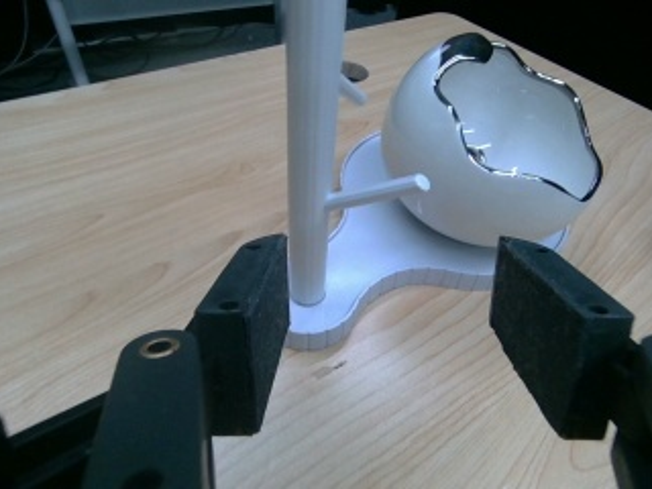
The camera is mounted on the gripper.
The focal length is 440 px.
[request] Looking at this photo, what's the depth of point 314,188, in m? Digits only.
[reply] 0.188
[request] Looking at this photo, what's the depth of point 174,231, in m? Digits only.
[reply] 0.293
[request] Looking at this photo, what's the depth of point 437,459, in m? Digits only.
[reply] 0.205
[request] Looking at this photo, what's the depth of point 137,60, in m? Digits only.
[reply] 1.862
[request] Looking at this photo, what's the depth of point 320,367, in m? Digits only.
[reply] 0.234
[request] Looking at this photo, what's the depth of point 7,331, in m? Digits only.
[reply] 0.237
